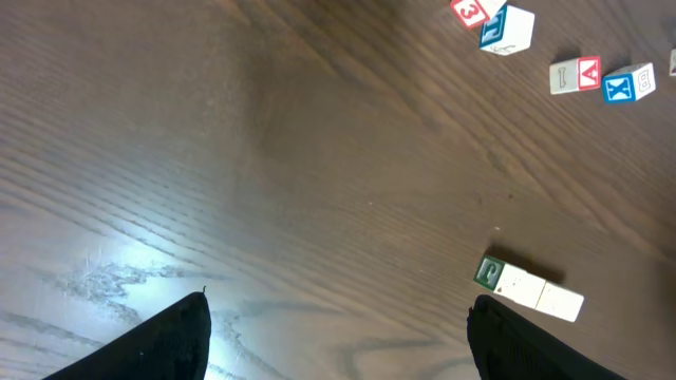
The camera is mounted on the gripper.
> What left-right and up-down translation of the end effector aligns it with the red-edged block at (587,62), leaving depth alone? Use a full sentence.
For the TCP to aim directly at the red-edged block at (587,62), the required in-plane correction is 232 mm to the right and 40 mm up.
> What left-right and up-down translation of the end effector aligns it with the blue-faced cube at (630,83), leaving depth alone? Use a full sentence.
For the TCP to aim directly at the blue-faced cube at (630,83), the required in-plane correction is 292 mm to the right and 19 mm up.
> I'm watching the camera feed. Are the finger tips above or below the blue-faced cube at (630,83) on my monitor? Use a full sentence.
The finger tips appear below the blue-faced cube at (630,83) in the photo.
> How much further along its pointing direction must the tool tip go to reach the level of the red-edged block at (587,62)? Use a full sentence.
Along the tool axis, the red-edged block at (587,62) sits beyond the tool tip by 268 mm.
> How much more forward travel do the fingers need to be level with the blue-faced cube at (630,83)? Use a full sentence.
Looking down the gripper's axis, the fingertips are behind the blue-faced cube at (630,83) by 285 mm.
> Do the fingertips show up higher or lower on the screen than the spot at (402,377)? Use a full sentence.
The fingertips are higher in the picture.
